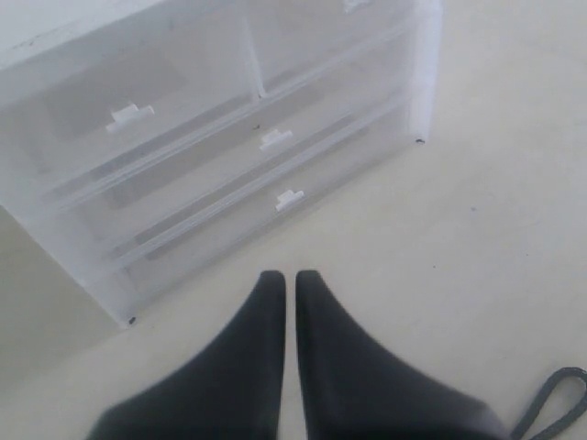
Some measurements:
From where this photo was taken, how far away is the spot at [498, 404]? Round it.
29 cm, roughly.
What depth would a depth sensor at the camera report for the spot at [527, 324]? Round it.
I'd estimate 32 cm.
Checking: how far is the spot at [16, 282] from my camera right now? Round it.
Roughly 45 cm.
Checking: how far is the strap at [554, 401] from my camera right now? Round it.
Depth: 28 cm.
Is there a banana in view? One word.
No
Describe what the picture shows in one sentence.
A white, translucent drawer unit stands on a pale surface, with dark gripper fingers at the bottom edge and a dark looped cord in the lower right corner.
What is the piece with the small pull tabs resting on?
The drawer unit is resting on a pale, flat surface.
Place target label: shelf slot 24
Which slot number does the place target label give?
Slot 24
